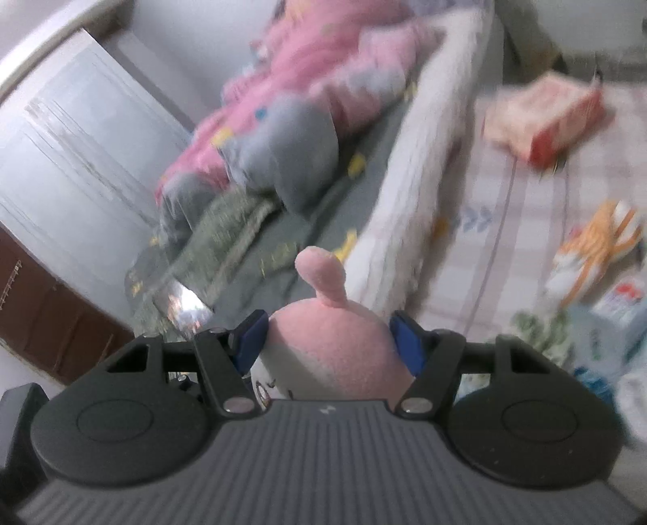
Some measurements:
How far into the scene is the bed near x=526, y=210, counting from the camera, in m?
Around 0.299 m.
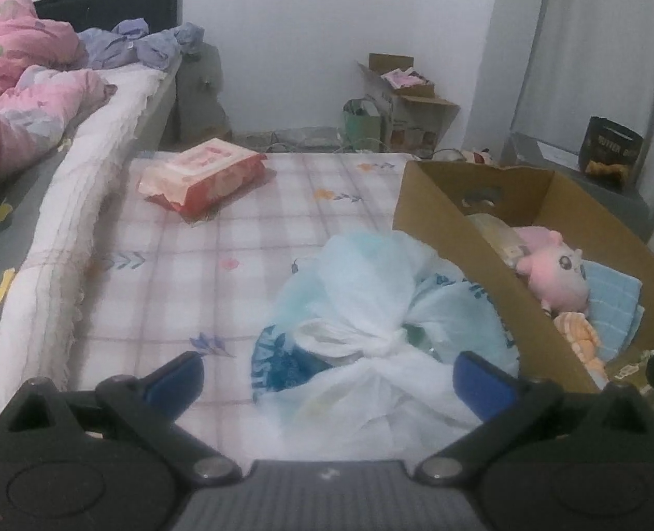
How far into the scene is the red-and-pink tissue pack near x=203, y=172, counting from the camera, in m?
Around 0.532 m.
